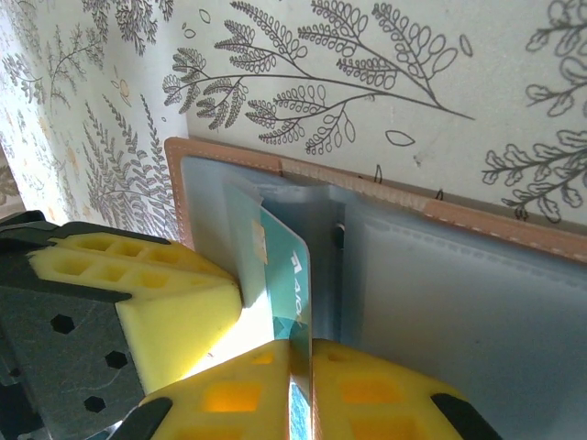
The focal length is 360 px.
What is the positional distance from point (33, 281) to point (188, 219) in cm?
6.1

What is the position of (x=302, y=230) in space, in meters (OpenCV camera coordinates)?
(0.002, 0.003, 0.091)

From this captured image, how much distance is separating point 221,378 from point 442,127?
65 mm

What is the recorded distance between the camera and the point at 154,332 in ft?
0.335

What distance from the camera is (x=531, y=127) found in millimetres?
57

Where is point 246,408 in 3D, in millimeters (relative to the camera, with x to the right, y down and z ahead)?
(-10, 37, 70)

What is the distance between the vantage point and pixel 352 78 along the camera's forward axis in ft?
0.253

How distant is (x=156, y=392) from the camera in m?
0.065

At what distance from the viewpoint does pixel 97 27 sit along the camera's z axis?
15.5cm

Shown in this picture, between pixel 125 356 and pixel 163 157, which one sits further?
pixel 163 157

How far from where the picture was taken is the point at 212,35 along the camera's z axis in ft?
0.342

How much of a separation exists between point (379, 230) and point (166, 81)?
0.099 metres

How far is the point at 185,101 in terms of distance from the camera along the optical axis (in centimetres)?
12.5

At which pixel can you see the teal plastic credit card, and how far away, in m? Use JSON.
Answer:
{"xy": [282, 269], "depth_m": 0.094}

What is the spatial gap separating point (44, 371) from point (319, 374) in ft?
0.266

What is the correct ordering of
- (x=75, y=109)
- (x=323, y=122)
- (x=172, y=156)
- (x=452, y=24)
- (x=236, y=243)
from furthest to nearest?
(x=75, y=109)
(x=172, y=156)
(x=236, y=243)
(x=323, y=122)
(x=452, y=24)

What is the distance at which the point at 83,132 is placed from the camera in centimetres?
21.7

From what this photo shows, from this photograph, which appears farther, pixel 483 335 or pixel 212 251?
pixel 212 251
